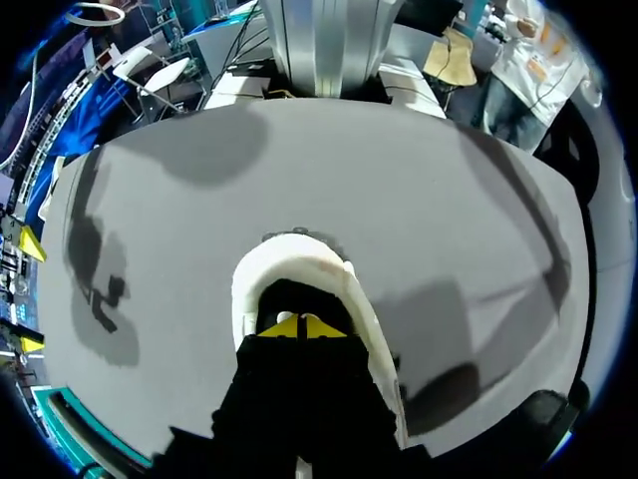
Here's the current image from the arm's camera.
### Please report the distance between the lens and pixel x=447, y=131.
approx. 23.9cm

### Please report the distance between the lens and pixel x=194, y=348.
approx. 17.2cm

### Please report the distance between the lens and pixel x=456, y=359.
approx. 16.2cm

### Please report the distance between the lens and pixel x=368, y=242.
approx. 19.7cm

